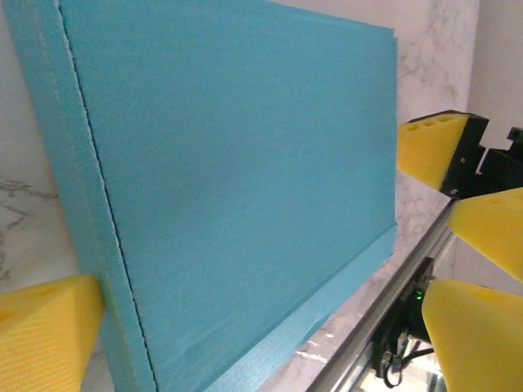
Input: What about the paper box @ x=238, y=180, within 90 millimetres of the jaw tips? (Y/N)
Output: Y
